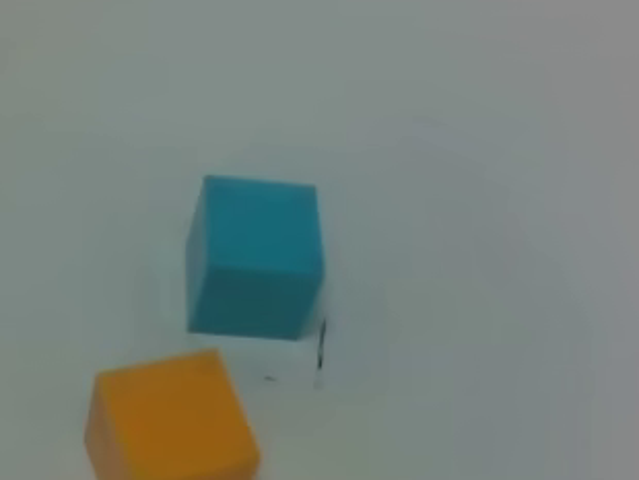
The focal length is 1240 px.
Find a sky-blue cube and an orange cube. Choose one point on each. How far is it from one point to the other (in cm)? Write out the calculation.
Sky-blue cube: at (256, 254), depth ~ 41.5 cm
Orange cube: at (174, 441), depth ~ 36.8 cm
Gap across the image ~ 6.5 cm
Depth gap = 41.5 - 36.8 = 4.7 cm
Distance = sqrt(gap across the image**2 + depth gap**2) = sqrt(6.5**2 + 4.7**2) = 8.0 cm
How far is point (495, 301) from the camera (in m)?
0.471
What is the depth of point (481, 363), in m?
0.451
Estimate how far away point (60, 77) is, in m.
0.518
